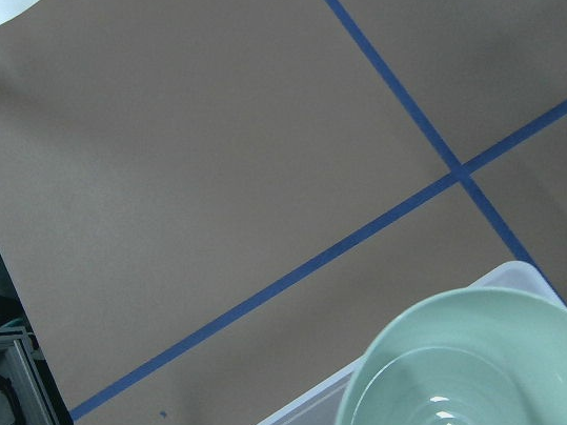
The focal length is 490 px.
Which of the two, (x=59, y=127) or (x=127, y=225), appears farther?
(x=59, y=127)

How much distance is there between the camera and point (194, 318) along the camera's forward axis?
426mm

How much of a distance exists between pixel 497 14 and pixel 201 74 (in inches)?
10.60

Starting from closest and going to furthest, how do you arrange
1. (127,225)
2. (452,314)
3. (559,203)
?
(452,314) → (559,203) → (127,225)

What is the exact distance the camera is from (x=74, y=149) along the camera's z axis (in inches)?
19.08

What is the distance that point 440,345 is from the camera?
21.3cm

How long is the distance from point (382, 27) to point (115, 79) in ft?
0.861

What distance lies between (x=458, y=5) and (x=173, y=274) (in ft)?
1.128

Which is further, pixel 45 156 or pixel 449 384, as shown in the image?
pixel 45 156

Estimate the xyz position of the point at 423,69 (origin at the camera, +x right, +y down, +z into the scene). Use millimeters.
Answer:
(121, -123, 417)

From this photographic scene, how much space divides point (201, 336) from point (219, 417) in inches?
2.64

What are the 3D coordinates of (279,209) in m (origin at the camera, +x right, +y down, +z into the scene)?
(-0.004, -0.002, 0.426)

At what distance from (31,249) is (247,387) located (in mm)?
248

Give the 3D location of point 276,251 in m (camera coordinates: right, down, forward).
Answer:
(-0.006, 0.034, 0.420)

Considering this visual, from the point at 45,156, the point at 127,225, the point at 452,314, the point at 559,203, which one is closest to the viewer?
the point at 452,314

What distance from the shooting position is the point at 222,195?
1.444 ft

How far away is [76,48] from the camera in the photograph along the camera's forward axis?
0.505 metres

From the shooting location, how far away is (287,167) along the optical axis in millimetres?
430

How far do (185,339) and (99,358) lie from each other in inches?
3.27

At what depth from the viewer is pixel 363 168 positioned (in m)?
0.414

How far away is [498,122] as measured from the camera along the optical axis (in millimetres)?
395

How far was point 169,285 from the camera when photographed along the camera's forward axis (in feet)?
1.434

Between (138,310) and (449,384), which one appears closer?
(449,384)
